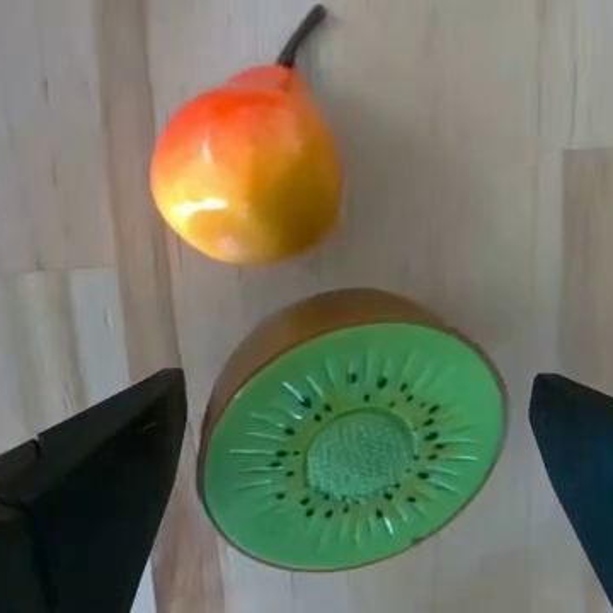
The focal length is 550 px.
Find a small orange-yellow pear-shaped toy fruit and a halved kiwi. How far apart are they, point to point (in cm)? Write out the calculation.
Small orange-yellow pear-shaped toy fruit: pixel (247, 179), depth ~ 8.3 cm
Halved kiwi: pixel (353, 440), depth ~ 8.4 cm
Gap in the image plane ~ 4.3 cm
Depth gap = 8.4 - 8.3 = 0.1 cm
Total distance = sqrt(gap in the image plane**2 + depth gap**2) = sqrt(4.3**2 + 0.1**2) = 4.3 cm
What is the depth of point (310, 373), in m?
0.078
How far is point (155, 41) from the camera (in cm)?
10.4
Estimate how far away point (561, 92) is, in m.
0.113
